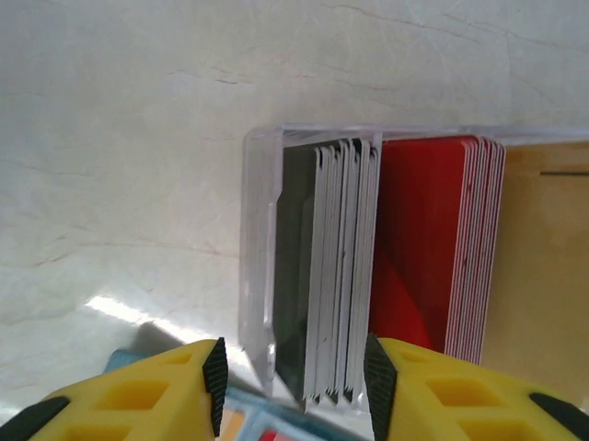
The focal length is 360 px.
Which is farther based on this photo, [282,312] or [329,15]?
[329,15]

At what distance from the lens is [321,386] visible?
0.12 m

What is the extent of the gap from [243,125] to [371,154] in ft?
0.25

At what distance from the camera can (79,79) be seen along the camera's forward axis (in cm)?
16.7

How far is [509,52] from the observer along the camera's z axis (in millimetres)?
161

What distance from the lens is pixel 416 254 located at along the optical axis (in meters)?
0.12

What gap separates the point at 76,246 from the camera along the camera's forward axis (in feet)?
0.58

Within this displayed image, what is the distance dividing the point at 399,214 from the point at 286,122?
73 millimetres

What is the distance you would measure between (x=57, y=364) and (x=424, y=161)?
7.88 inches

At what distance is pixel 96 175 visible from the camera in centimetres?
17.2

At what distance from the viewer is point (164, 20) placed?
163 mm

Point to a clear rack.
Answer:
(259,239)

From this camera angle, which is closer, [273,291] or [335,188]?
[335,188]

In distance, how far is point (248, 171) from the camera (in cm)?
17.1

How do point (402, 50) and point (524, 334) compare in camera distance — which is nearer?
point (524, 334)

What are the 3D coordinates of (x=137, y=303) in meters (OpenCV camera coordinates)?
(-0.076, 0.041, 0.180)

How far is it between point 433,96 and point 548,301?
10.0cm

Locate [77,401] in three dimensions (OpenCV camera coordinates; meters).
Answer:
(-0.037, 0.031, 0.062)
